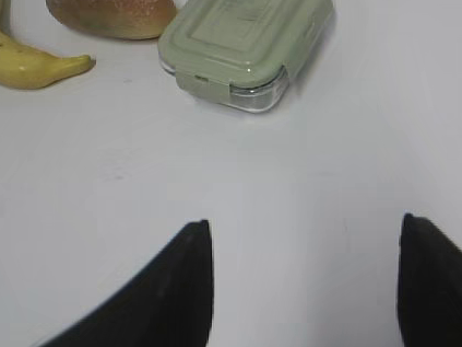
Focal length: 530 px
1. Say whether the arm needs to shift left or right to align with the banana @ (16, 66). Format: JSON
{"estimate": "left"}
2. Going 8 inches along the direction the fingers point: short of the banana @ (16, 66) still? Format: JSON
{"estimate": true}
